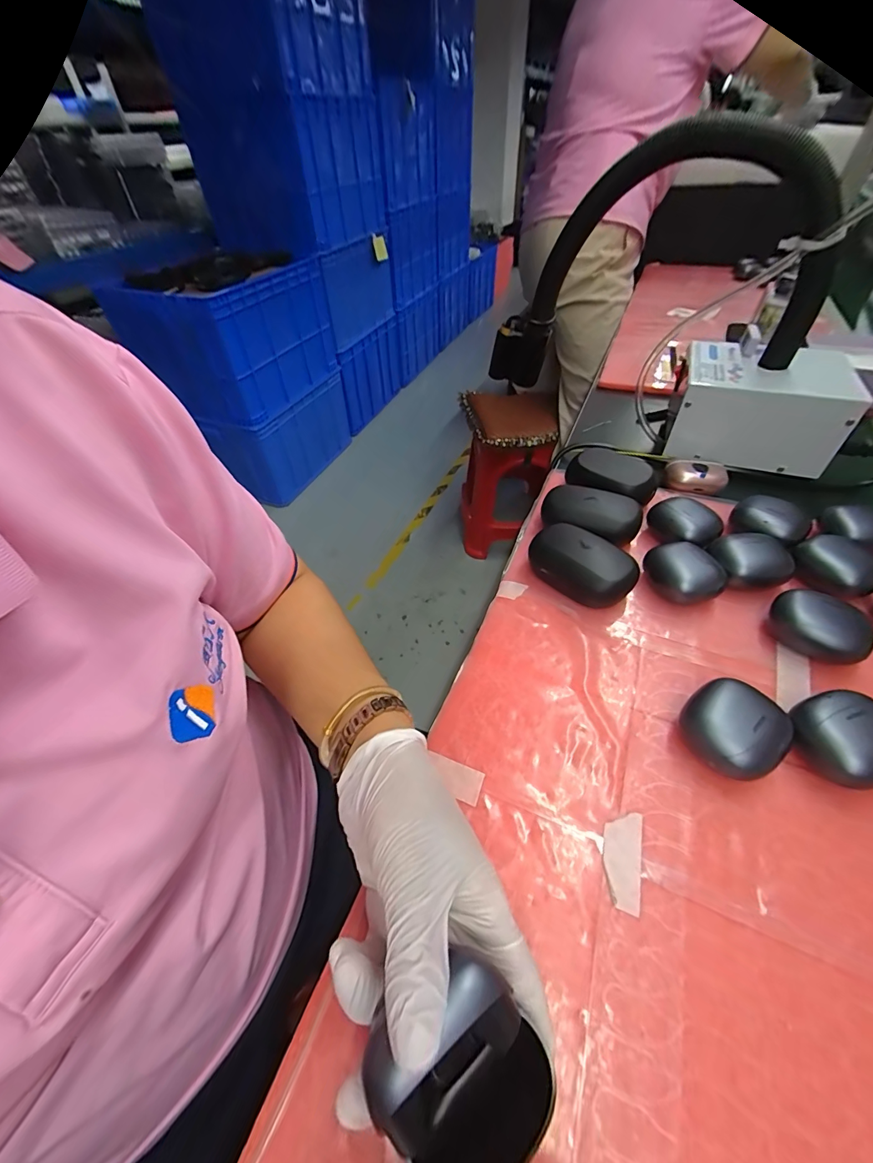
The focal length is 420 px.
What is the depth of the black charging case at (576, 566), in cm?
34.6
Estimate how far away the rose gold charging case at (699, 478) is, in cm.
44.2
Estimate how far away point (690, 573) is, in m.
0.32
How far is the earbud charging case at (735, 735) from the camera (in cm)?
25.0
